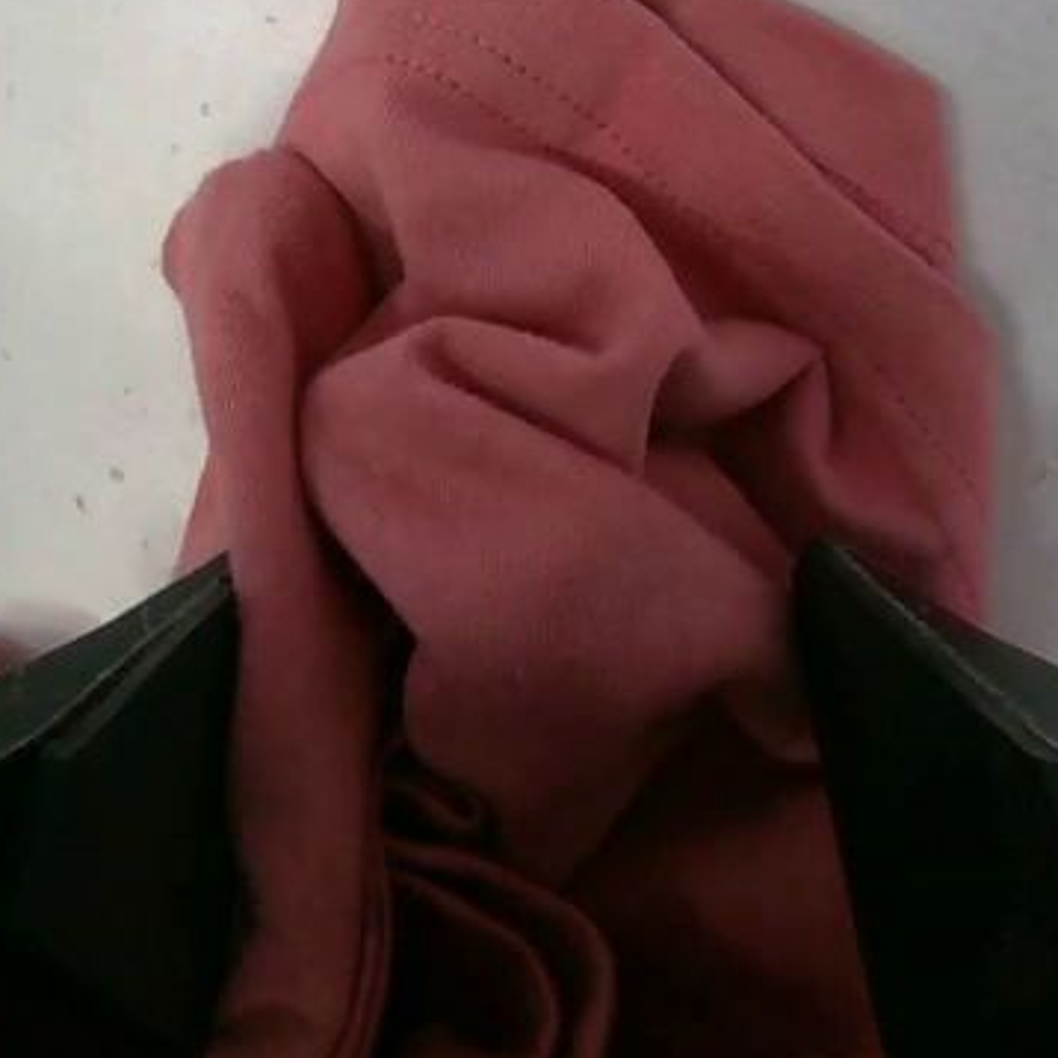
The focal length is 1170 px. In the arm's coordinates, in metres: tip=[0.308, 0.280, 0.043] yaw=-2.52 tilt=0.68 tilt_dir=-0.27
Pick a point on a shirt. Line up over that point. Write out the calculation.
Shirt: pixel (583, 435)
Going straight down, the gripper lands at: (539, 566)
Error right in the image ≈ 0.012 m
Error up in the image ≈ 0.024 m
Image right, in the arm's axes = (cos(yaw), sin(yaw)) = (cos(-2.52), sin(-2.52)) = (-0.813, -0.582)
Image up, in the arm's axes = (-sin(yaw), cos(yaw)) = (0.582, -0.813)
Move = error right × image right + error up × image up = 0.012 × (-0.813, -0.582) + 0.024 × (0.582, -0.813) = (0.004, -0.026) m
Goal = tip + move = (0.308, 0.280) + (0.004, -0.026) = (0.312, 0.254) m
Length of the move = √(0.004² + (-0.026)²) = 0.026 m
Lined up before the move (within 0.02 m)? 0.026 ≥ 0.02, so no
